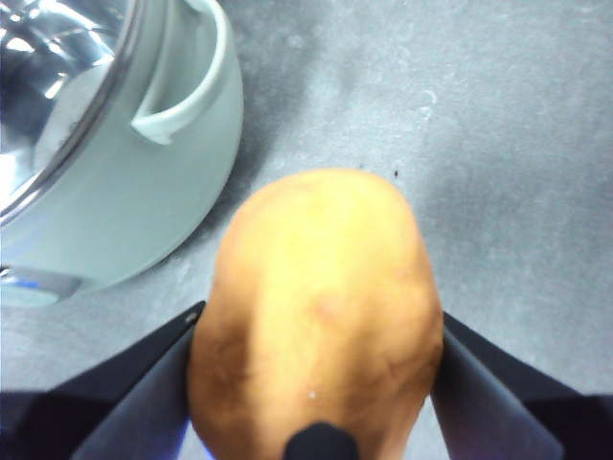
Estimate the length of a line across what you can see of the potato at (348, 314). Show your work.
Physical size ≈ 5.6 cm
Edges: (202, 314), (442, 314)
Size in pixels = 442 - 202 = 240 px
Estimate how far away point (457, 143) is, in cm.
28.4
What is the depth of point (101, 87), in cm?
18.5
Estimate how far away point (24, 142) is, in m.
0.326
